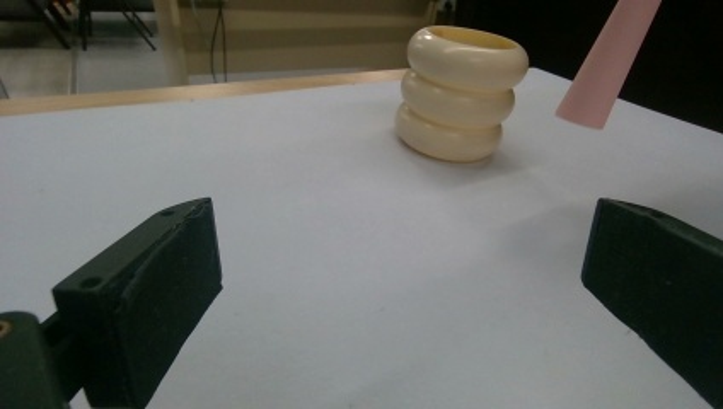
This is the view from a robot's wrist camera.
Prompt: How far would I have to move to get from the holder at (x=461, y=94) to the point at (x=624, y=152) in a straight line?
Response: approximately 9.4 in

Prompt: For the point at (x=29, y=82) and the point at (x=191, y=314), how much farther from the camera is the first?
Response: approximately 77.0 in

Prompt: Which is the far one, the point at (x=195, y=23) or the holder at (x=461, y=94)?
Response: the point at (x=195, y=23)

Prompt: For this image, determine the depth of the point at (x=237, y=346).
Response: approximately 6.7 in

Prompt: Which one is closer up, the point at (x=508, y=140) or the point at (x=410, y=70)?
Response: the point at (x=410, y=70)

